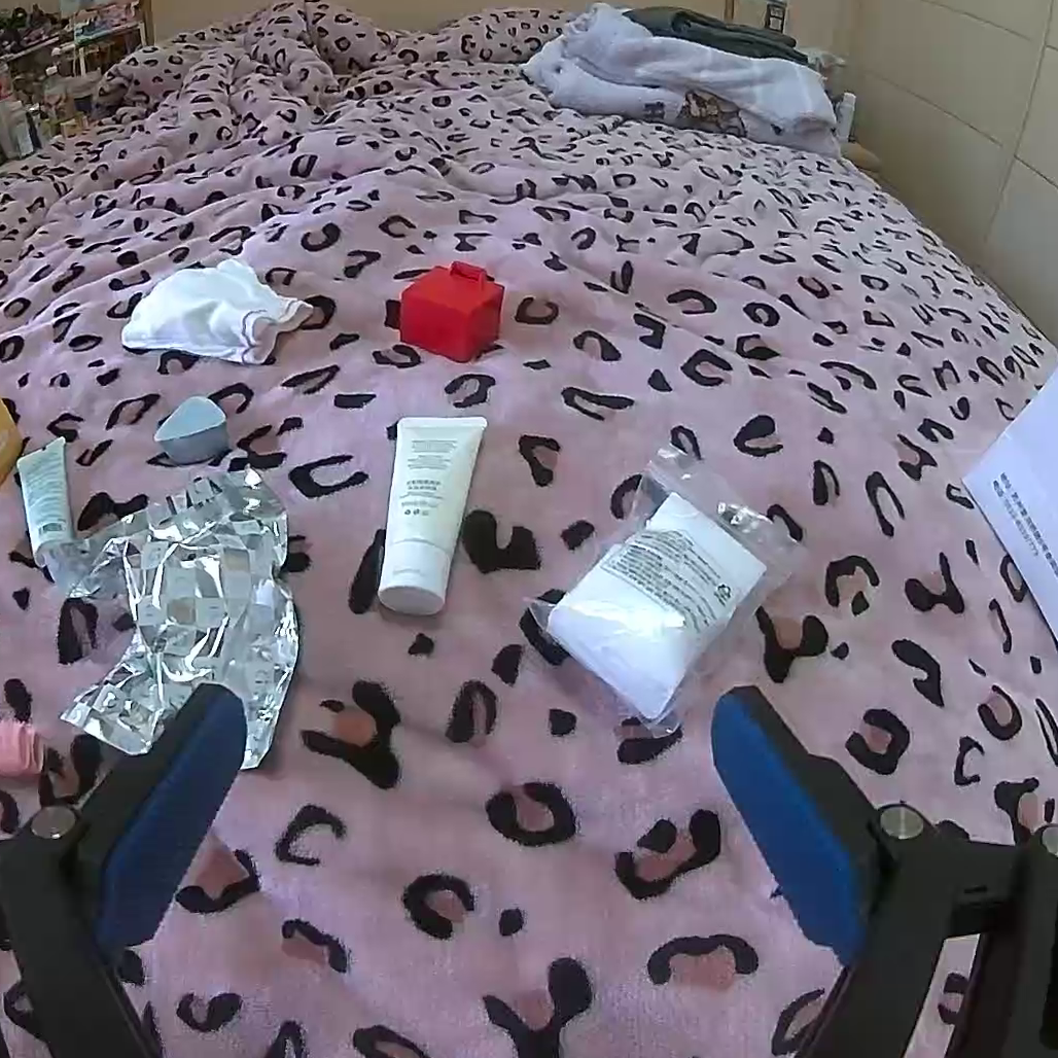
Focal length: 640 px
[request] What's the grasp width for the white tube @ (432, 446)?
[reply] 0.033 m.
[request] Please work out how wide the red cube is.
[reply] 0.065 m.
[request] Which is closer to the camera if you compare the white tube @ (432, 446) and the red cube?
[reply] The white tube.
